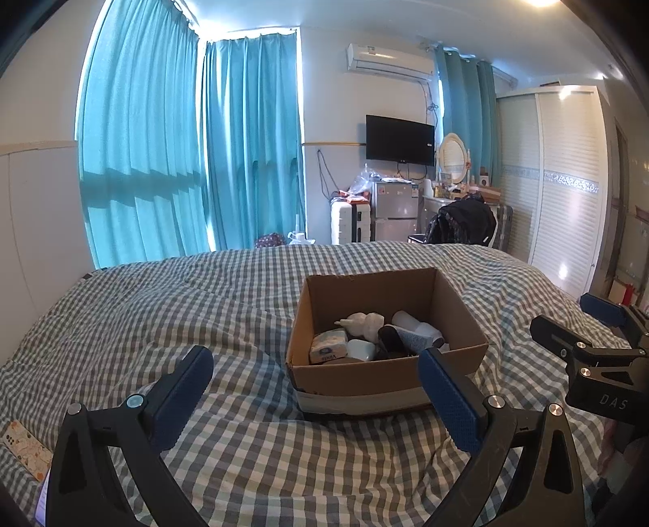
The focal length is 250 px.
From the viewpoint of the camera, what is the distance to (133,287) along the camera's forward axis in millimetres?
545

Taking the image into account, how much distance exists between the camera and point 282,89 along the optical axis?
72.41 inches

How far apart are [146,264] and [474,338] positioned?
2.895 ft

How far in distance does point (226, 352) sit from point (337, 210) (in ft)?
5.69

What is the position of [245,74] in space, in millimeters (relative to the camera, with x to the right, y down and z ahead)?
(-650, -1921, 1708)

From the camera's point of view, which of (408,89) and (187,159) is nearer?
(187,159)

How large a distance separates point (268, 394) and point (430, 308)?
29.6 cm

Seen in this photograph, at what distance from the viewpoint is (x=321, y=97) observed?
1852mm

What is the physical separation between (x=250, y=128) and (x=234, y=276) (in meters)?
2.00

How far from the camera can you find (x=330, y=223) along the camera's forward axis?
7.627ft

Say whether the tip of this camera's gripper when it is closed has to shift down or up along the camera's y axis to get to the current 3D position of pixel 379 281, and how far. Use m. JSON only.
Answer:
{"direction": "up", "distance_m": 0.029}

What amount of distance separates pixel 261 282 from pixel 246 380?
1.010ft

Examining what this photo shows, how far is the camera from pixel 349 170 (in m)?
2.14

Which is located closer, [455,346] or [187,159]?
[455,346]

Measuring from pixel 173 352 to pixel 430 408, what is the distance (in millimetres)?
359

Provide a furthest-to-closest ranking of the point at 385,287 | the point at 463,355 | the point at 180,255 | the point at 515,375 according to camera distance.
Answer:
the point at 180,255
the point at 385,287
the point at 515,375
the point at 463,355

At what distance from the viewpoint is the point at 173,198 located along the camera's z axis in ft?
4.58

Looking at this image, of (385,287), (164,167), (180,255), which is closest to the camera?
(385,287)

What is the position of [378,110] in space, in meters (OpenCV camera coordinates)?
(0.605, -1.585, 1.918)

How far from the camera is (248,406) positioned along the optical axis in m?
0.24

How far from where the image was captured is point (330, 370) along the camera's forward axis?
0.737 feet

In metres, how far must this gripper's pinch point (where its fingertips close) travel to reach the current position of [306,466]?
0.15

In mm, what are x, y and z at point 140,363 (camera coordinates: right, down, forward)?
(-250, 123, 280)

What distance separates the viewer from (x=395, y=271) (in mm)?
377

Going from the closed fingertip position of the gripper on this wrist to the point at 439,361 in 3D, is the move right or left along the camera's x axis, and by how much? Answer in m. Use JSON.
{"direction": "right", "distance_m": 0.051}

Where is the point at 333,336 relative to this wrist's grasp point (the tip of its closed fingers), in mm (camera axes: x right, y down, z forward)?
(27, 51, 228)

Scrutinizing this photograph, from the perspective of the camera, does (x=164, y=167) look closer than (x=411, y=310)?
No
